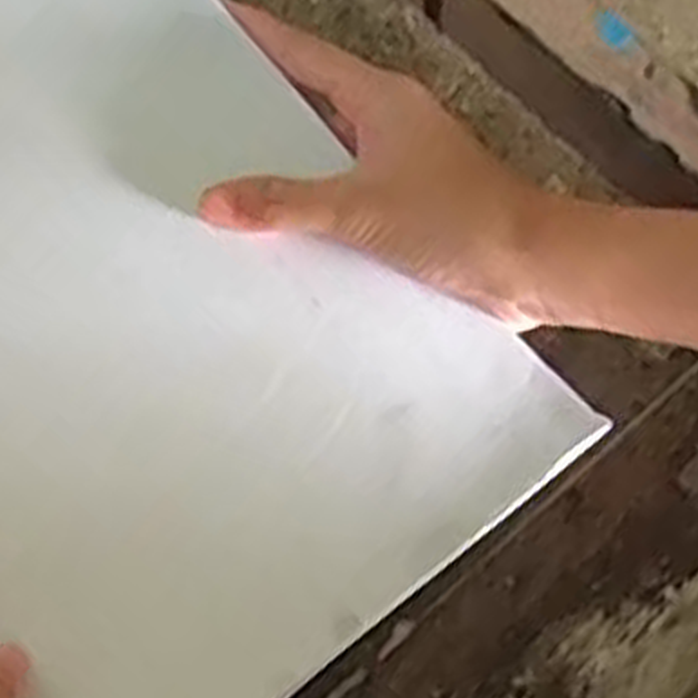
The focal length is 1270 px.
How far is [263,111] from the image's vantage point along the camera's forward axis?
0.433 metres

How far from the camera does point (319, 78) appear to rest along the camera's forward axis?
1.404 ft

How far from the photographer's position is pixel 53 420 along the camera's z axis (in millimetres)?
401

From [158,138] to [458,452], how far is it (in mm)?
145

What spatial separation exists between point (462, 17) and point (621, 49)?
0.063 m

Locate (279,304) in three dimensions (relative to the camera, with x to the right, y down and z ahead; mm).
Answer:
(-23, -14, 415)

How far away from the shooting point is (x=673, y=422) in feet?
1.524

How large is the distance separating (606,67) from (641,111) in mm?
20

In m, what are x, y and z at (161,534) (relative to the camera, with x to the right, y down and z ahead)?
(-0.058, 0.058, 0.390)

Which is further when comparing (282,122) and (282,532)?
(282,122)

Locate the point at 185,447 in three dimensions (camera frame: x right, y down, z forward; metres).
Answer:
(-0.052, 0.031, 0.401)

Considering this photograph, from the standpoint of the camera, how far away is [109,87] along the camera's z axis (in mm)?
434

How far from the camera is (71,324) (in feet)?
1.350

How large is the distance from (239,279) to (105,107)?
75mm

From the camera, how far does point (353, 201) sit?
401mm

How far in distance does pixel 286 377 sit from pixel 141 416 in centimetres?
4.8

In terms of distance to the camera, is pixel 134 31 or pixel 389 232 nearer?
pixel 389 232

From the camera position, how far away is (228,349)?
410 millimetres

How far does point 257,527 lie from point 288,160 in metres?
0.123

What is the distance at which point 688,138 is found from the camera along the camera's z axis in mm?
451
